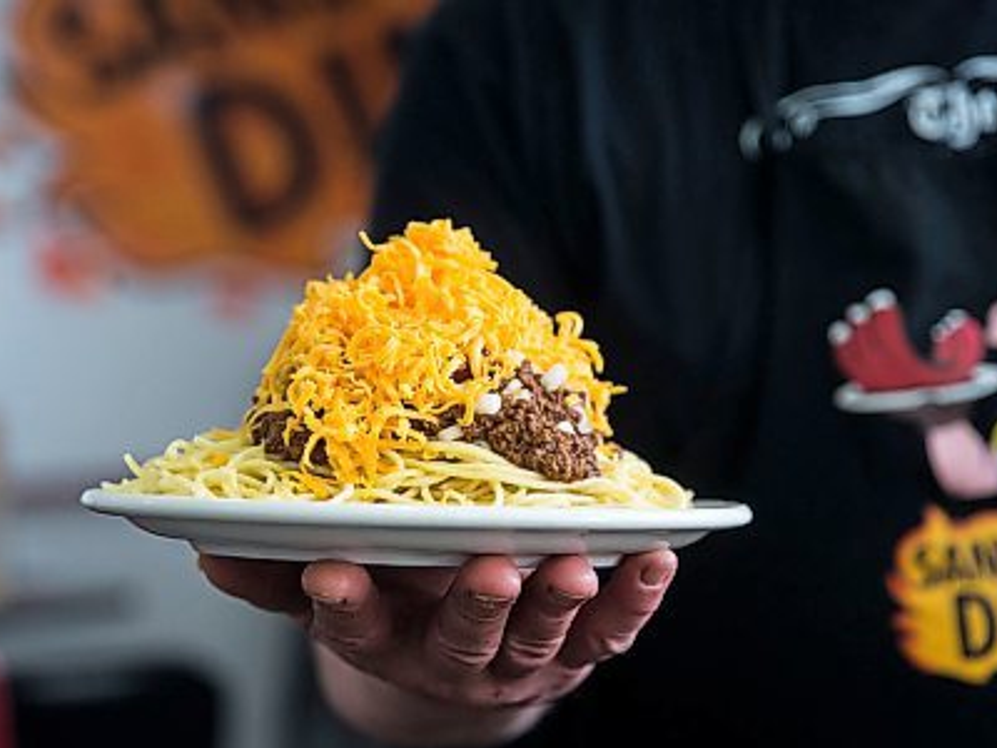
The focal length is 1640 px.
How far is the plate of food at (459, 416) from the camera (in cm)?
81.8
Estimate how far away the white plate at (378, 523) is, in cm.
68.3
